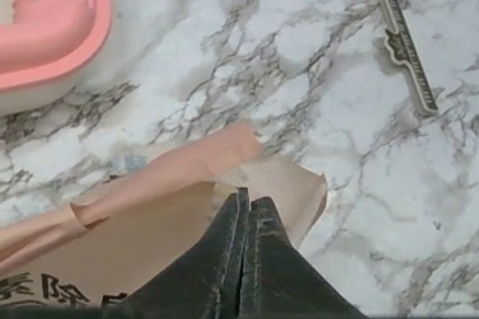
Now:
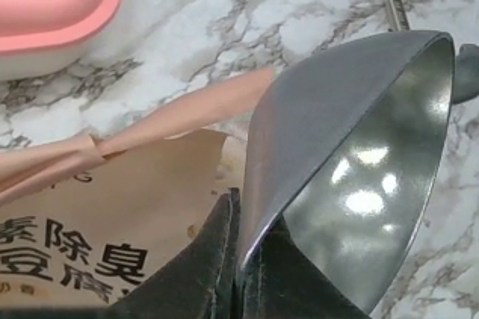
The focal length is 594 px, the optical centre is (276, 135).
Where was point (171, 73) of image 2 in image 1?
[168, 93]
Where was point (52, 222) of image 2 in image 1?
[47, 277]
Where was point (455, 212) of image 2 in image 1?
[466, 212]
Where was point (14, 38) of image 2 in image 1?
[5, 76]
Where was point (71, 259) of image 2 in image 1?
hidden
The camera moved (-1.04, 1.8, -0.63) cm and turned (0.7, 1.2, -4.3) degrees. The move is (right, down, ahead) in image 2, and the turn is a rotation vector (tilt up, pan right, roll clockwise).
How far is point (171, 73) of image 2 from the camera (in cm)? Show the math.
Match in image 1: (168, 93)
Lens distortion: small
Without the rotation = (168, 93) rotated by (-0.7, -1.2, 4.3) degrees = (158, 92)
Parallax in y = 92 − 73 = 19 px
Pixels from centre = 92 − 135 = -43 px
Depth = (focal length × move down − pixels from centre × move ahead) / parallax = (594 × 1.8 − (-43) × (-0.63)) / 19 = (1069.2 − 27.09) / 19 = 1042.11 / 19 = 54.8 cm
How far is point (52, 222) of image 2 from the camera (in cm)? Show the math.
Match in image 1: (47, 277)
Lens distortion: small
Without the rotation = (47, 277) rotated by (-0.7, -1.2, 4.3) degrees = (21, 268)
Parallax in y = 268 − 222 = 46 px
Pixels from centre = 268 − 135 = 133 px
Depth = (focal length × move down − pixels from centre × move ahead) / parallax = (594 × 1.8 − 133 × (-0.63)) / 46 = (1069.2 − (-83.79)) / 46 = 1152.99 / 46 = 25.1 cm
